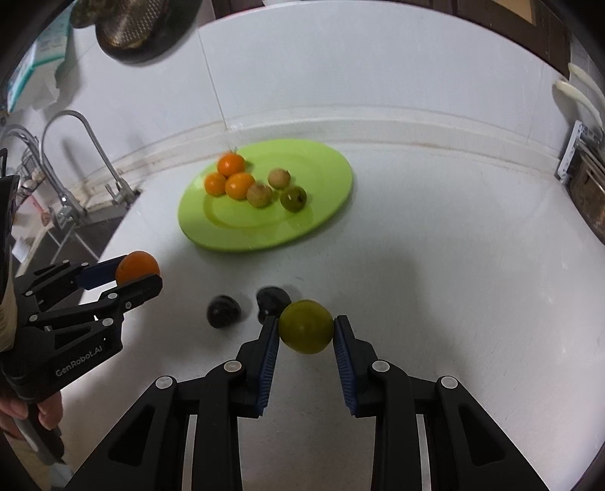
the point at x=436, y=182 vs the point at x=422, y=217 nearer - the point at x=422, y=217
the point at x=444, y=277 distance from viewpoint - 183 mm
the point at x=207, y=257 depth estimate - 230 mm
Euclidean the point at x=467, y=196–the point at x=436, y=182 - 47 mm
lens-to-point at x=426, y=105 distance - 271 mm
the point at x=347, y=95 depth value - 284 mm
